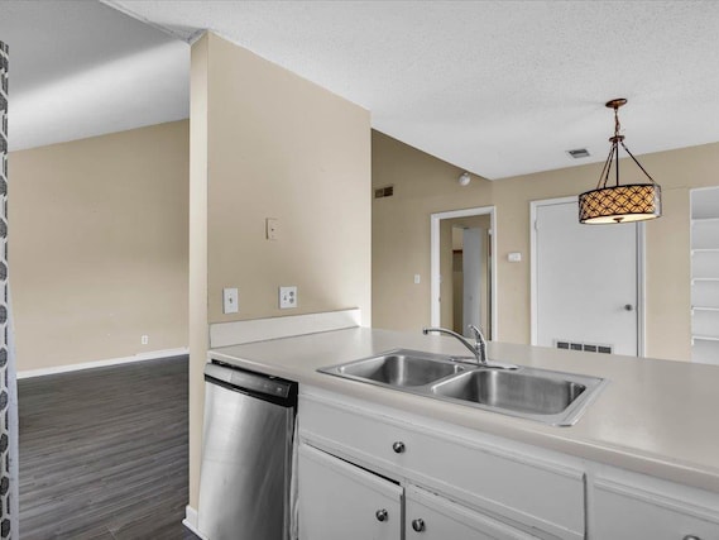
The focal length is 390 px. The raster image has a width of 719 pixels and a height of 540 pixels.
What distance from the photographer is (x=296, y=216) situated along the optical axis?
2.16 metres

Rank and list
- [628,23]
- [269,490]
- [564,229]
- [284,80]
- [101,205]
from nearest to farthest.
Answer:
[269,490]
[628,23]
[284,80]
[564,229]
[101,205]

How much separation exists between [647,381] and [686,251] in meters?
3.03

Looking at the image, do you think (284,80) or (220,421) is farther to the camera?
(284,80)

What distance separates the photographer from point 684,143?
347 centimetres

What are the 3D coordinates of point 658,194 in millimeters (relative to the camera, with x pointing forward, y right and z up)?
(2155, 1588, 403)

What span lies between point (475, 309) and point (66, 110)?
5.43 meters

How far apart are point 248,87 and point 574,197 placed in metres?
3.52

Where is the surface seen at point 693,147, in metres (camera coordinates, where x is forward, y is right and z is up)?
(3.55, 2.90, 1.07)

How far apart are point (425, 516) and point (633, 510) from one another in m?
0.51

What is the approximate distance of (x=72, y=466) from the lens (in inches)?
94.2

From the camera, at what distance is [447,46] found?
6.29ft

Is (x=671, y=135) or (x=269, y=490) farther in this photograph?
(x=671, y=135)

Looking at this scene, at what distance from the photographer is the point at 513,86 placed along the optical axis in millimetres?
2353

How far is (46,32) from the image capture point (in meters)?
1.84

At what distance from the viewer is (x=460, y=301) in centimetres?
657

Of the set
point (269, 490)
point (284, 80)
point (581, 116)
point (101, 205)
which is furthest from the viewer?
point (101, 205)

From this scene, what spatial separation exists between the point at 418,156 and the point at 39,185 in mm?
4627

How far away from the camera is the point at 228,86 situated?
184 centimetres

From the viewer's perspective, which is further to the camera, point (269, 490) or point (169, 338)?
point (169, 338)

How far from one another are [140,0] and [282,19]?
57cm

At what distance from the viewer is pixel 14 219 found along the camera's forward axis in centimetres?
435

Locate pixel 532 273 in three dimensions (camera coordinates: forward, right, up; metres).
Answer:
(4.37, 1.88, -0.04)
